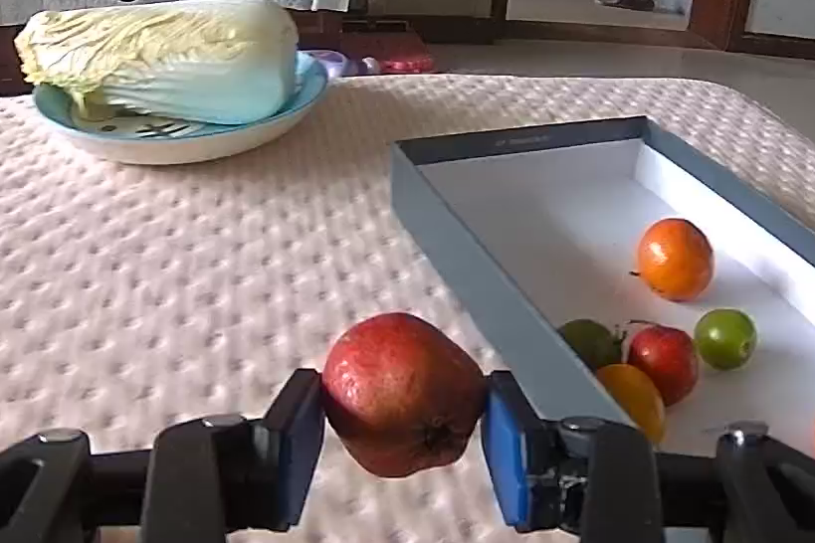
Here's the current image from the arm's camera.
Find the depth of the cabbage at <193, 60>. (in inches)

17.6

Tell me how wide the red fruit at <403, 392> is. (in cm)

3.5

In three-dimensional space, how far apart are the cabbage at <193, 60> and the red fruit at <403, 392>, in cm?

35.9

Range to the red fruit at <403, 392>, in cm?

14.1

